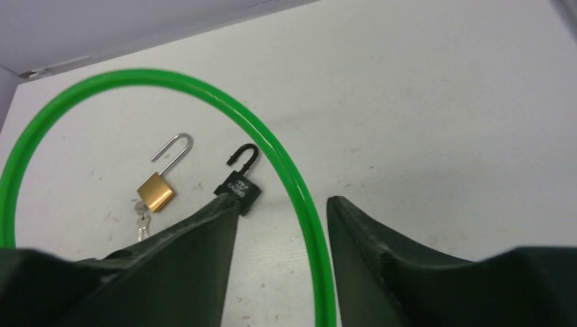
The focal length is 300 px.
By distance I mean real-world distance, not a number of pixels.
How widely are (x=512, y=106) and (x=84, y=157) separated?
73.1cm

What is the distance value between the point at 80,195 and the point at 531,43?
2.580 ft

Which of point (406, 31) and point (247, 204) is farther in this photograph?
point (406, 31)

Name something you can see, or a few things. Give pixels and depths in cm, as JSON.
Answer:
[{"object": "brass padlock", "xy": [156, 191], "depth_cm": 48.2}, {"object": "small black padlock", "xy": [238, 189], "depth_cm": 43.2}, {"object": "white table", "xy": [435, 122], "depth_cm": 42.3}]

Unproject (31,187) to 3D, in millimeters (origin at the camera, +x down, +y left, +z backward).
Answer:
(48, 506, -579)

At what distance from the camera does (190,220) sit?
10.6 centimetres

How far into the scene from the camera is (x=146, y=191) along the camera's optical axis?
0.485m

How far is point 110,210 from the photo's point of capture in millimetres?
508

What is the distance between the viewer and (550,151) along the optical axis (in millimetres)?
370

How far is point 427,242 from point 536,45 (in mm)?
338

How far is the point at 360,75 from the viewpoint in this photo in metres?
0.486

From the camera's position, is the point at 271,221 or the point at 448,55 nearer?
the point at 271,221

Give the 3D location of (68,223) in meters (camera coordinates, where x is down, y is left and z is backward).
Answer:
(0.108, 0.389, -0.521)

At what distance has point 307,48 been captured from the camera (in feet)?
1.758

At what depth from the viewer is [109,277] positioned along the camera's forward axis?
0.147ft

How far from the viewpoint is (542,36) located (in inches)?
17.00

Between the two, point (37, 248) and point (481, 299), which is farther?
point (37, 248)

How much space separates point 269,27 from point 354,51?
185 mm
